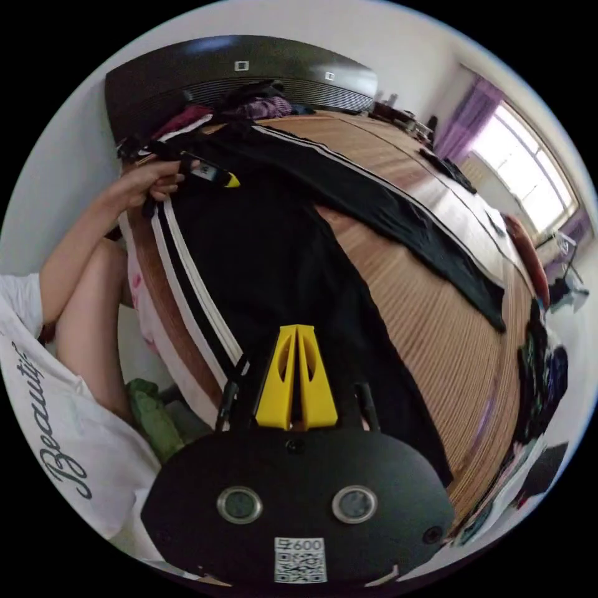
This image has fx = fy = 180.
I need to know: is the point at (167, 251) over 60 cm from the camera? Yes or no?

no

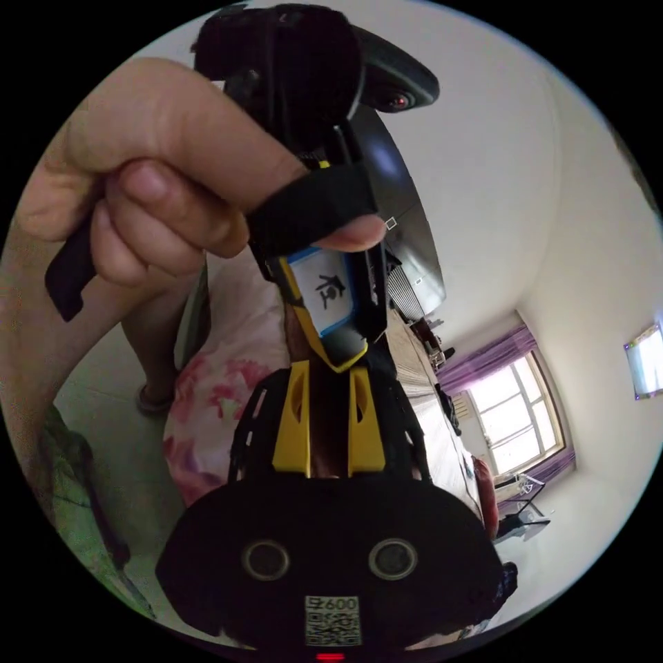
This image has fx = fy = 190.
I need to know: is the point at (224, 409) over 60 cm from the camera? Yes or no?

no

